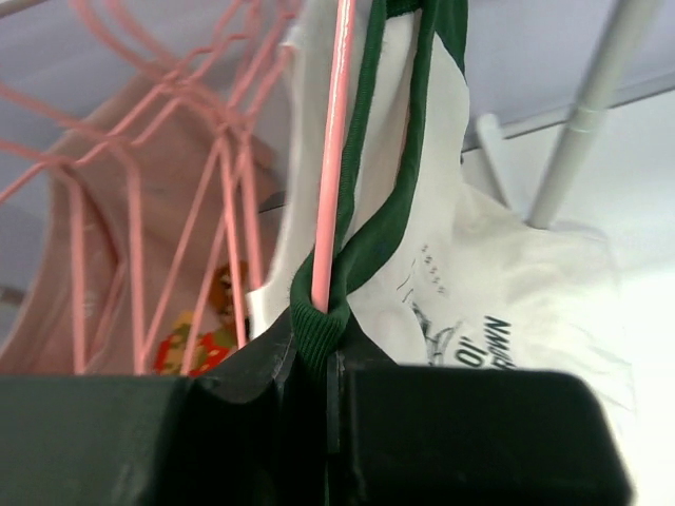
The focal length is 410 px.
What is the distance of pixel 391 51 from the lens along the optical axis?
175 mm

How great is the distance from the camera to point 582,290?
0.496 meters

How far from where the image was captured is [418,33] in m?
0.186

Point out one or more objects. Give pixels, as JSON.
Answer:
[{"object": "hanger", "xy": [335, 137]}]

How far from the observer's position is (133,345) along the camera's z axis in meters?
0.344

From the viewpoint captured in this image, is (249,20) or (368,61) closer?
(368,61)

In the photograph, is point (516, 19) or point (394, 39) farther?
point (516, 19)

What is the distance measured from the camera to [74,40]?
355 millimetres

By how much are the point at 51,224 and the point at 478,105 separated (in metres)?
0.514

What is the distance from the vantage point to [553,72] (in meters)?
0.524

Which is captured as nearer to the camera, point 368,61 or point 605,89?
point 368,61

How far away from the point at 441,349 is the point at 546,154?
1.052ft

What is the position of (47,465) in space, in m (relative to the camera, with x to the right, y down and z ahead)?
(-0.020, 0.015, 0.029)

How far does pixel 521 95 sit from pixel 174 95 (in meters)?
0.443

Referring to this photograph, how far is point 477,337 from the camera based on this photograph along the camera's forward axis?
47.9 centimetres

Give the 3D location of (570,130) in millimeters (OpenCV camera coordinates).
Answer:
(174, -95, 301)

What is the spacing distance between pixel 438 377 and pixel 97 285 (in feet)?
1.119

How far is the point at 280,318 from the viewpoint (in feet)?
0.386
